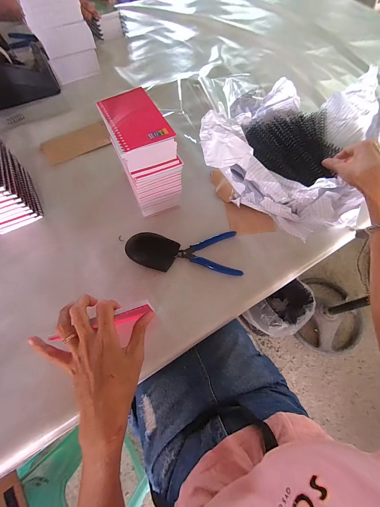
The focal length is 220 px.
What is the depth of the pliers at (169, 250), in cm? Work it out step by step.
Edge pixels: (131, 236), (234, 236)
Actual size across the line of sight ≈ 18.4 cm
Size in the image = 234 - 131 = 103 px
Depth = focal length * actual size / size in the image = 220 * 18.4 / 103 = 39.3 cm
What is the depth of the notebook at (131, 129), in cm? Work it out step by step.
Edge pixels: (124, 92), (156, 165)
Actual size across the line of sight ≈ 12.8 cm
Size in the image = sqrt((156 - 124)^2 + (165 - 92)^2) = 80 px
Depth = focal length * actual size / size in the image = 220 * 12.8 / 80 = 35.2 cm
